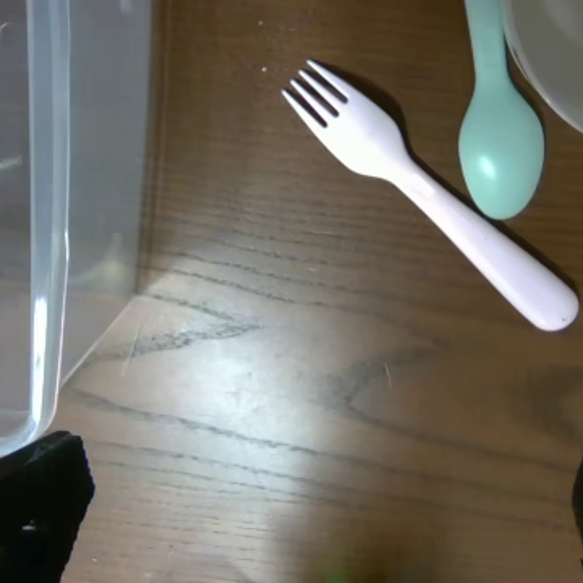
Working right-to-left across the frame, which of the green spoon @ 502,136 and the white fork @ 358,135 gets handled last, the green spoon @ 502,136 or the white fork @ 358,135?
a: the green spoon
b: the white fork
b
Suppose I mirror this picture across its vertical axis. Would the green spoon @ 502,136 then appear on the left or right?
a: left
b: right
a
